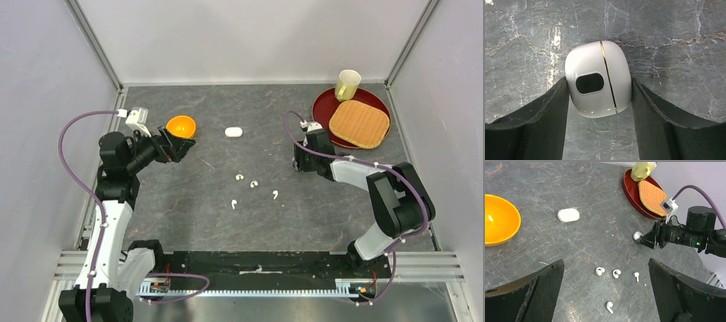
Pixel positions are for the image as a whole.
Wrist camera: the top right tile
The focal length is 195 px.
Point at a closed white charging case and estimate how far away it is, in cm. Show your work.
Pixel: (594, 62)
Endpoints: (590, 43), (607, 115)
Span in pixels = sqrt((607 - 590)^2 + (115 - 43)^2) = 74 px
Physical span: about 5.2 cm
Depth = focal length * physical span / span in pixels = 195 * 5.2 / 74 = 13.7 cm
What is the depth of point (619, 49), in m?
0.137
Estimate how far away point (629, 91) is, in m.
0.133
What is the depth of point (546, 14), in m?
0.157
